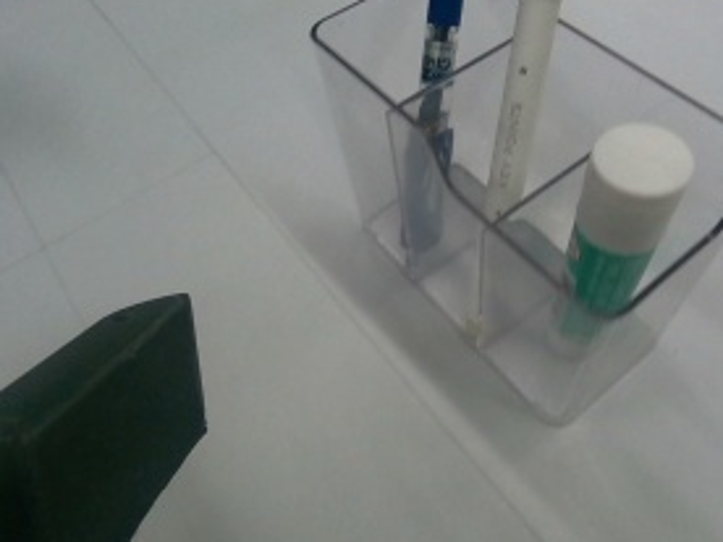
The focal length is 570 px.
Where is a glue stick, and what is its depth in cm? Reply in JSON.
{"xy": [614, 221], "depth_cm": 14.6}
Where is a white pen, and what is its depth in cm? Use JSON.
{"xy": [522, 100], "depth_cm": 17.9}
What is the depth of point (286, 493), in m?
0.202
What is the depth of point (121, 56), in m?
0.339
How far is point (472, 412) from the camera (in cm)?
21.3
